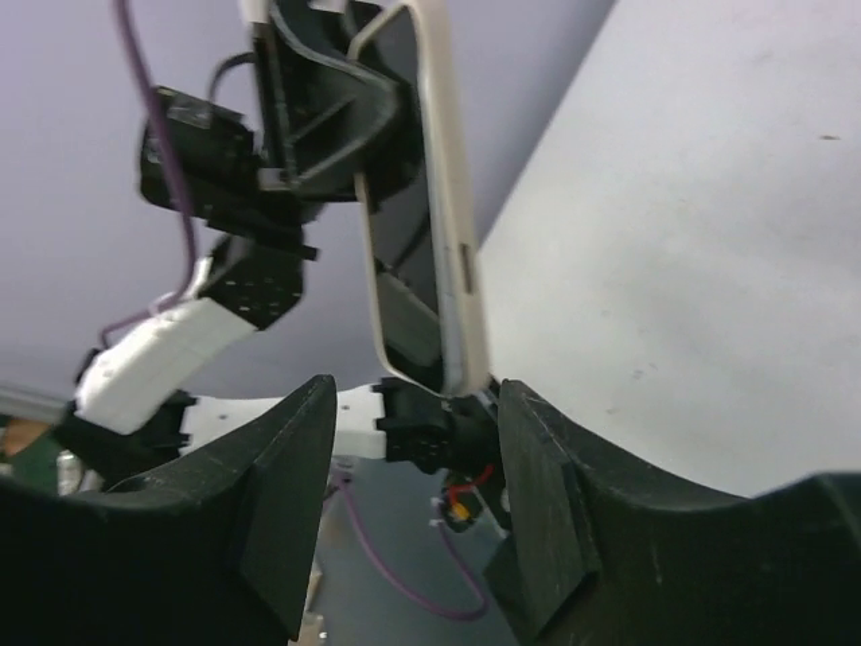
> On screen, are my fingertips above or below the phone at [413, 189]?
Below.
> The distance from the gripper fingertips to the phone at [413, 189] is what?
About 0.093 meters.
